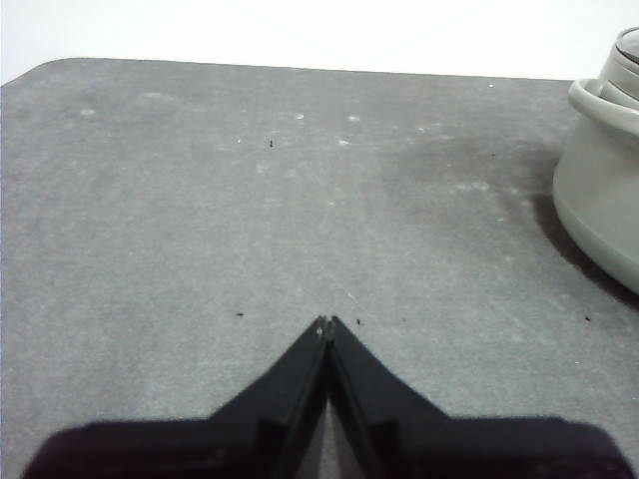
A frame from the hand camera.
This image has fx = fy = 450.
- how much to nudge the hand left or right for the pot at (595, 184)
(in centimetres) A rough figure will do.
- 18 centimetres to the right.
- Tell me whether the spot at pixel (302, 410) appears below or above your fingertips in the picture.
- Below.
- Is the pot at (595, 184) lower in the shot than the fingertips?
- No.
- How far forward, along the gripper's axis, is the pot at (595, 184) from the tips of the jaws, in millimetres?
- ~189 millimetres.
